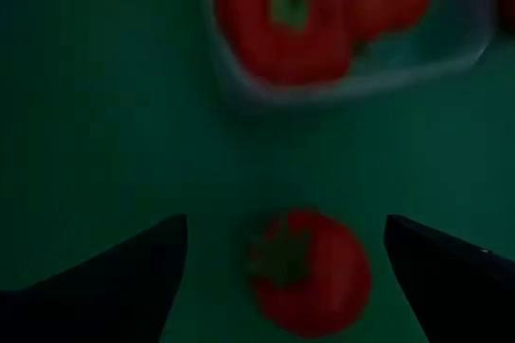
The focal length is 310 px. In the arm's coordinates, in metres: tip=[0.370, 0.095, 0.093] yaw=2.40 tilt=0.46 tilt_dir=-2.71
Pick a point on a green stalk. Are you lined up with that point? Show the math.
Green stalk: pixel (281, 257)
Spot straight below the gripper: (248, 210)
Offset right in the picture ≈ 0.009 m
Offset up in the picture ≈ -0.022 m
Picture right, in the arm's axes = (cos(yaw), sin(yaw)) = (cos(2.40), sin(2.40)) = (-0.737, 0.675)
Picture up, in the arm's axes = (-sin(yaw), cos(yaw)) = (-0.675, -0.737)
Move = offset right × picture right + offset up × picture up = 0.009 × (-0.737, 0.675) + (-0.022) × (-0.675, -0.737) = (0.008, 0.022) m
Goal = tip + move = (0.370, 0.095) + (0.008, 0.022) = (0.378, 0.117) m
Length of the move = √(0.008² + 0.022²) = 0.023 m
Lined up (within 0.02 m)? 0.023 ≥ 0.02, so no
